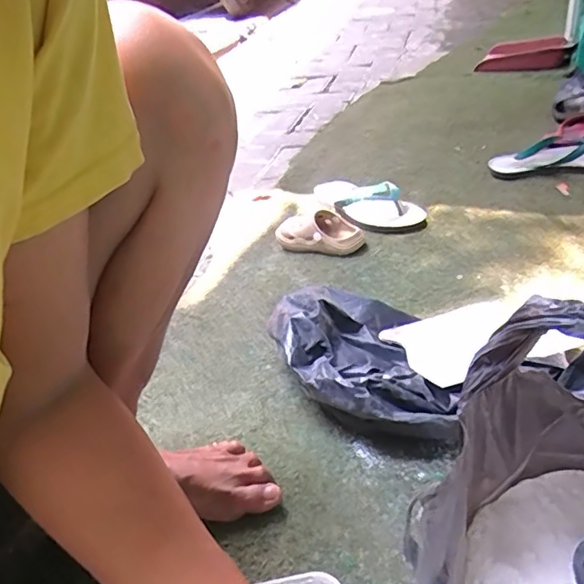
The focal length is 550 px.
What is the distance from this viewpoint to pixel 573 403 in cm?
34.1

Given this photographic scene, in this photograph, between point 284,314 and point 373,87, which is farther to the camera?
point 373,87

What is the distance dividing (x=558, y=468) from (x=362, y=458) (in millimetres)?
192

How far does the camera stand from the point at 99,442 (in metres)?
0.32

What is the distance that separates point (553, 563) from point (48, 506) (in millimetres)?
349

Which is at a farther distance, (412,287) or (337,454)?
(412,287)

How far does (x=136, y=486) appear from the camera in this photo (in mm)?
317

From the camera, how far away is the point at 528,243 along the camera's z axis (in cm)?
87.8

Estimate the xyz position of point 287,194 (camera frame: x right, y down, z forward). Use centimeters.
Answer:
(-0.9, -20.3, 114.5)

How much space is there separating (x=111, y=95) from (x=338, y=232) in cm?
70.3

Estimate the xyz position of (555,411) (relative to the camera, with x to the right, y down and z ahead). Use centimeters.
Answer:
(18.7, 8.5, 39.3)

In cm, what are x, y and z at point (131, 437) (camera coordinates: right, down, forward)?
(-9.7, 8.8, 33.3)

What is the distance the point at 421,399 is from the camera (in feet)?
1.82

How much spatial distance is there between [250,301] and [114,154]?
0.58 metres

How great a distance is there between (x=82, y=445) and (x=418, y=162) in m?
1.04

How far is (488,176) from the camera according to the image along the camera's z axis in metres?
1.09

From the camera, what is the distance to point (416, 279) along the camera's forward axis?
0.83 metres

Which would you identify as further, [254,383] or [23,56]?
[254,383]

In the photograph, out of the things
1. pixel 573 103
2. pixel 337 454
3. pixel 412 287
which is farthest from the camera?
pixel 573 103

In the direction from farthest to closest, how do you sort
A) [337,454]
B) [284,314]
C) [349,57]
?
[349,57] → [284,314] → [337,454]

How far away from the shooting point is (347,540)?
1.600 ft

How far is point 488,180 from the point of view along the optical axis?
1.08 m

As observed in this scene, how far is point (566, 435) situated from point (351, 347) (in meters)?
0.30
